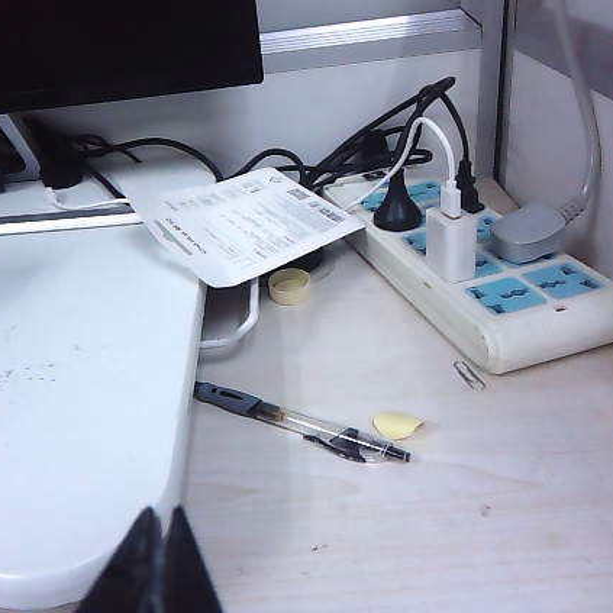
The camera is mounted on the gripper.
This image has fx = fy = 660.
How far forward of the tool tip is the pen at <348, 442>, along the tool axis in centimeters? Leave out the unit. 19.4
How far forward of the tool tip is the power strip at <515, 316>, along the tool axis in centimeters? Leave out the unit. 26.0
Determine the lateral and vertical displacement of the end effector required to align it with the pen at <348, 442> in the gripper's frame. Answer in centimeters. right by 7.2, down by 18.9
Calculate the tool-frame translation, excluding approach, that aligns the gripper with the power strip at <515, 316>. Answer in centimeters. right by 17.6, down by 15.1
